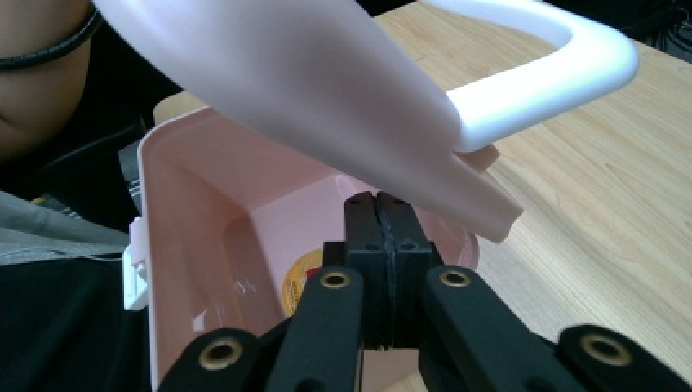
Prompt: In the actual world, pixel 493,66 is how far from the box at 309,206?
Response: 30.6cm

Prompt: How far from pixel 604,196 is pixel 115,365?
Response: 43.6cm

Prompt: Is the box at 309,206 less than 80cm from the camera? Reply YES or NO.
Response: YES

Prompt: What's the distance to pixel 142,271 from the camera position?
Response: 18.9cm

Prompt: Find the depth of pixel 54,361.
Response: 27.0cm

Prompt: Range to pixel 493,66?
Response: 45.5cm

